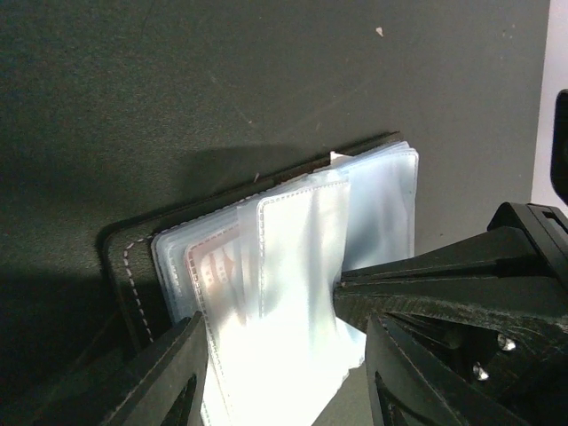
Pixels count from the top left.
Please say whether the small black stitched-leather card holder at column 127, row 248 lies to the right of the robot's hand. nope
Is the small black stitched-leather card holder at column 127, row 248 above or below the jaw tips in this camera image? above
